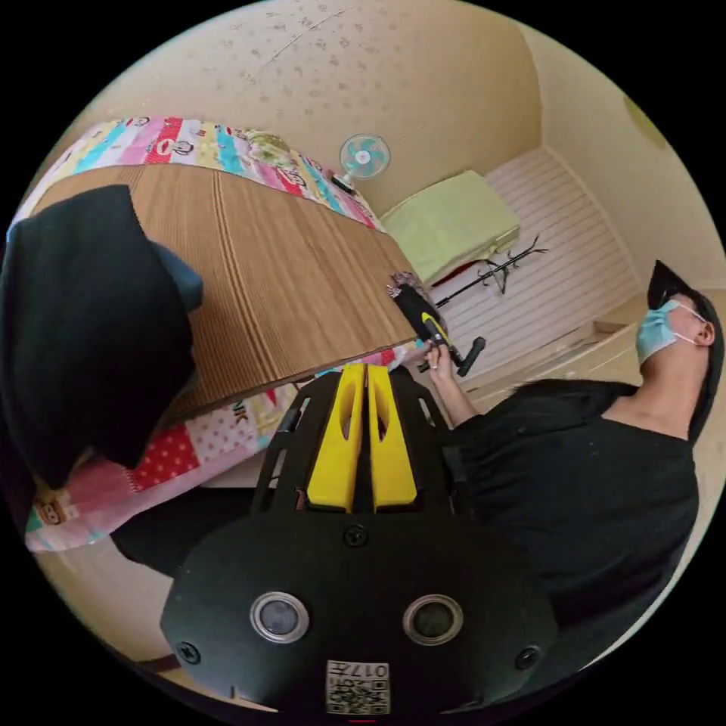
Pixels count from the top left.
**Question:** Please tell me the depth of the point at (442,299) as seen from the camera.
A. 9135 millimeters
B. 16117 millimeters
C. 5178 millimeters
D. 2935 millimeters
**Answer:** D. 2935 millimeters

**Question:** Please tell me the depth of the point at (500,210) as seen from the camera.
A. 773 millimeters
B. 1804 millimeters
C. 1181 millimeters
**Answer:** B. 1804 millimeters

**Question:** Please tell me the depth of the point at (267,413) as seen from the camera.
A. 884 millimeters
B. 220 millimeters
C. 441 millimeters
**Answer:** C. 441 millimeters

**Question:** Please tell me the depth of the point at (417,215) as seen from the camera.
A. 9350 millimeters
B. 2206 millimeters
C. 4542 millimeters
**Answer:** B. 2206 millimeters

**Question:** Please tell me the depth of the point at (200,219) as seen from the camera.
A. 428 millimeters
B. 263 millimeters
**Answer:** A. 428 millimeters

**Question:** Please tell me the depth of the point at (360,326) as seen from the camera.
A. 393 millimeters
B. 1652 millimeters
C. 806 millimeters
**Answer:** C. 806 millimeters

